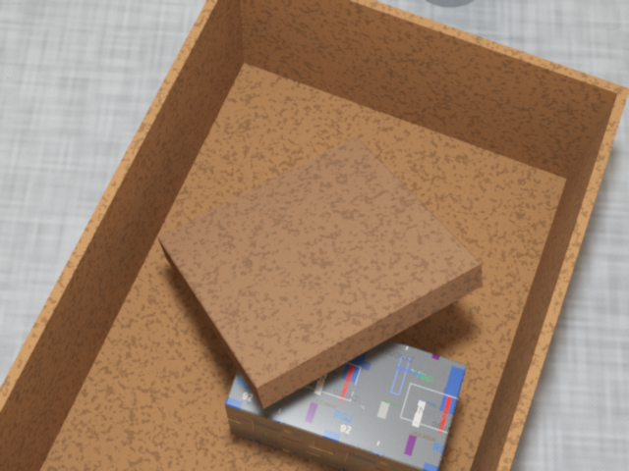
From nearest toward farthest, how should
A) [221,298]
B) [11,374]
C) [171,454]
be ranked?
[11,374], [221,298], [171,454]

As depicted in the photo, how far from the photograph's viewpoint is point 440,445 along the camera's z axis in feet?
1.835

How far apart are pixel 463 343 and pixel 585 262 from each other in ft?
0.349

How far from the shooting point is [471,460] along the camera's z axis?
0.637 metres

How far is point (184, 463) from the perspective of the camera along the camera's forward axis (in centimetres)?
63.0

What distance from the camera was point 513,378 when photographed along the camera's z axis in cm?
59.1

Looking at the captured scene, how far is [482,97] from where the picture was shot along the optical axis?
66.7cm

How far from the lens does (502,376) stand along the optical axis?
650 mm

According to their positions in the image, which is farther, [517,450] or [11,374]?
[517,450]

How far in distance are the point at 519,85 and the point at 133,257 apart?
10.60 inches

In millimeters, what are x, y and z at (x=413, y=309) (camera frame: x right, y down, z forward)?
(54, 40, 550)

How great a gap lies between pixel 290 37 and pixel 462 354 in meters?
0.243

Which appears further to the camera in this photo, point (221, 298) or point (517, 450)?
point (517, 450)

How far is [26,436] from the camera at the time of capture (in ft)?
1.888

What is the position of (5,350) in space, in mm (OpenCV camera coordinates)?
(-201, 75, 657)

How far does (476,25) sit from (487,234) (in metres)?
0.173

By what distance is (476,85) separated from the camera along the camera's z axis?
0.657 meters

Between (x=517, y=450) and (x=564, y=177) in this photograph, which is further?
(x=564, y=177)

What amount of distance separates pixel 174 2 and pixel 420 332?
314 millimetres

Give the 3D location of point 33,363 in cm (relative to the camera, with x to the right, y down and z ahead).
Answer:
(-15.1, 6.9, 54.4)

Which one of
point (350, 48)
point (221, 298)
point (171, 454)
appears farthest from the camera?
point (350, 48)

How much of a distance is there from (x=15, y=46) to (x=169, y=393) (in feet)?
0.953

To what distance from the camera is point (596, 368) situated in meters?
0.666
